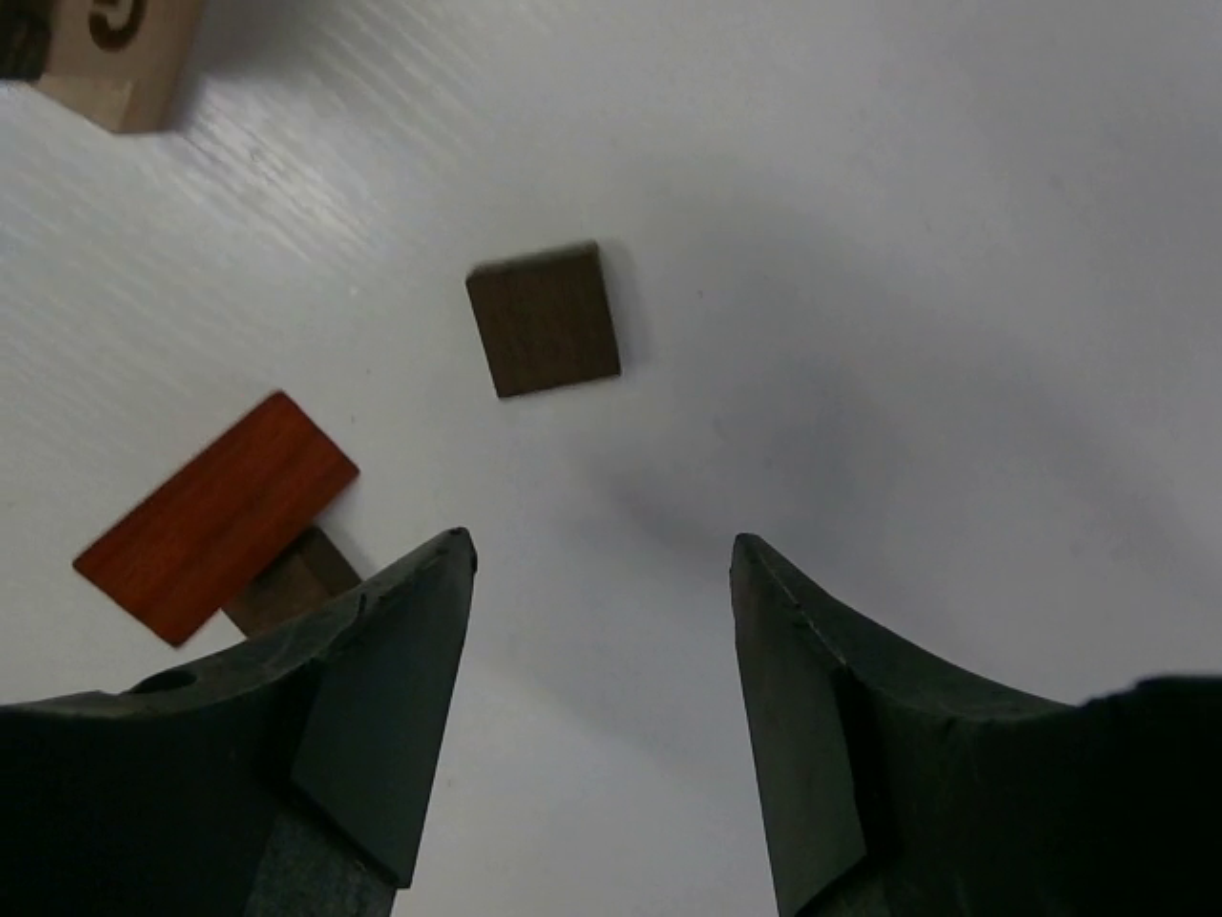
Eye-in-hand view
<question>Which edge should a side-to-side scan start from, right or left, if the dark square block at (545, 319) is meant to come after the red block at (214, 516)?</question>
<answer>left</answer>
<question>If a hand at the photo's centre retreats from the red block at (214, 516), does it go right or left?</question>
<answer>right</answer>
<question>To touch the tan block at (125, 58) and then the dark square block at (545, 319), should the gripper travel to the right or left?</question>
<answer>right</answer>
